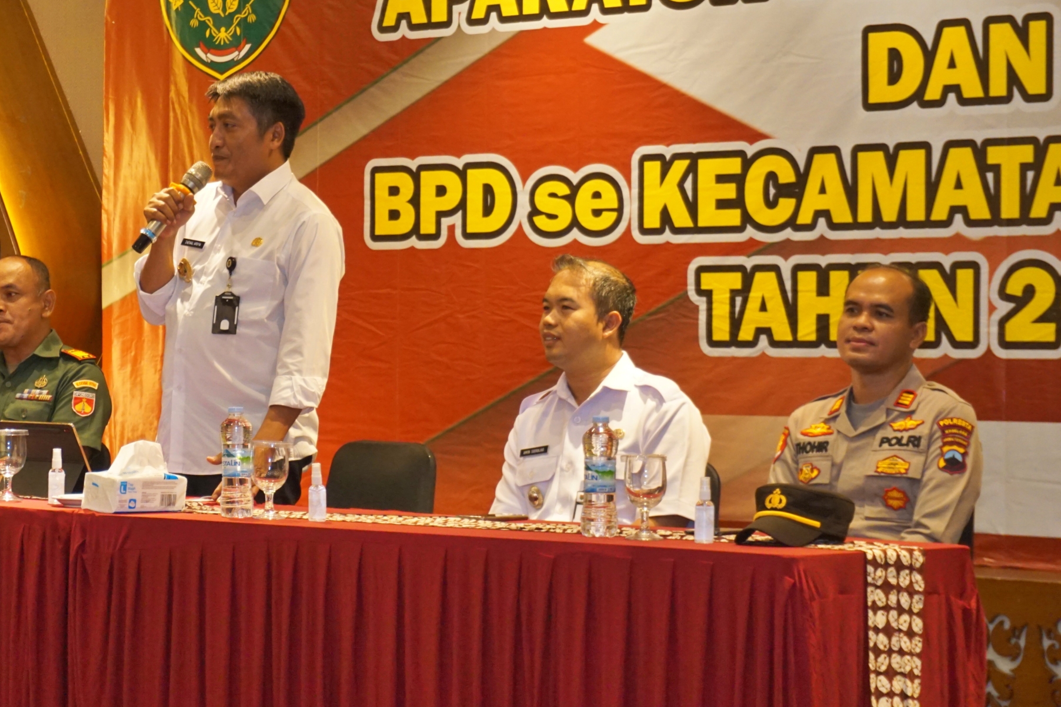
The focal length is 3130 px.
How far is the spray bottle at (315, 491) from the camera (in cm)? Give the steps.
Opposite edges: (317, 462), (317, 520)
Physical size: about 11.8 cm
Size in the image = 520 - 462 = 58 px
Distance = focal length * physical size / size in the image = 3130 * 11.8 / 58 = 636.8 cm
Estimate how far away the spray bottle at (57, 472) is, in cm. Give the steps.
Opposite edges: (56, 447), (56, 505)
Physical size: about 13.0 cm
Size in the image = 505 - 447 = 58 px
Distance = focal length * physical size / size in the image = 3130 * 13.0 / 58 = 701.6 cm
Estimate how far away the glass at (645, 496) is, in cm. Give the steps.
Opposite edges: (644, 454), (644, 540)
Physical size: about 16.0 cm
Size in the image = 540 - 454 = 86 px
Distance = focal length * physical size / size in the image = 3130 * 16.0 / 86 = 582.3 cm
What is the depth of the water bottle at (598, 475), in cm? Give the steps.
Opposite edges: (599, 414), (598, 536)
Physical size: about 23.6 cm
Size in the image = sqrt((599 - 598)^2 + (536 - 414)^2) = 122 px
Distance = focal length * physical size / size in the image = 3130 * 23.6 / 122 = 605.5 cm
